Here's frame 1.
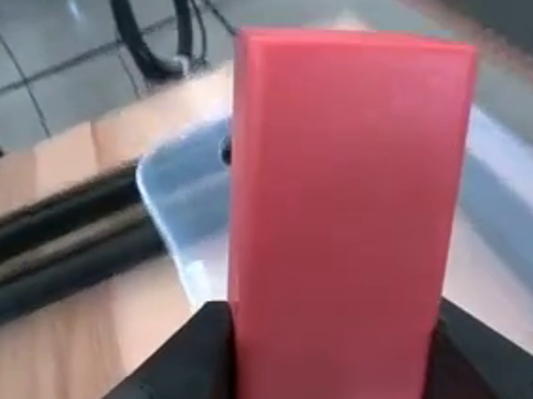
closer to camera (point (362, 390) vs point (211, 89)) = Point (362, 390).
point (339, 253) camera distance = 84 mm.
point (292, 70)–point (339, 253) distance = 25 mm.
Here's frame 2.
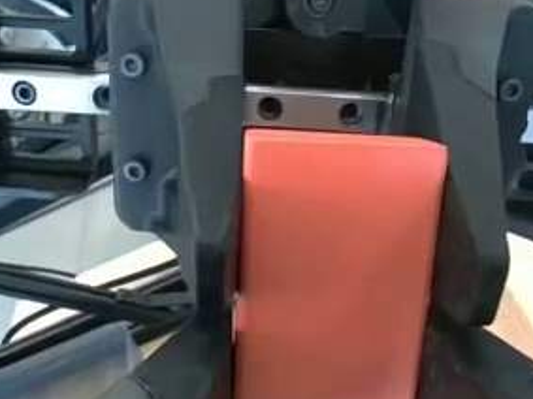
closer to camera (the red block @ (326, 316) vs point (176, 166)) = The red block @ (326, 316).
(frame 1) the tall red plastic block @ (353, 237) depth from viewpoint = 83 mm.
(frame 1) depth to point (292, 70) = 78 mm.
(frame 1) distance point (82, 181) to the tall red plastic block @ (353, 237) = 330 mm.
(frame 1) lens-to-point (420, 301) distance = 86 mm.
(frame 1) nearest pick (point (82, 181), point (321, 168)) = Point (321, 168).
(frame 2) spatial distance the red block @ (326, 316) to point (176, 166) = 60 mm.
